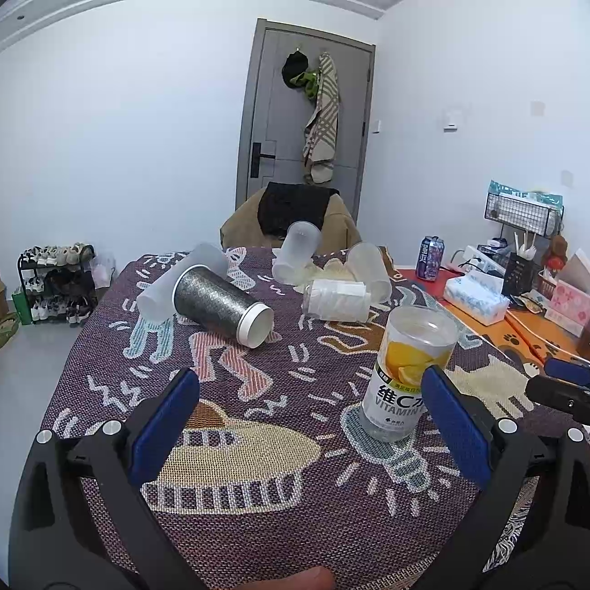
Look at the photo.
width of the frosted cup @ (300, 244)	2.9 inches
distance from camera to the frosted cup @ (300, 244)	24.5 inches
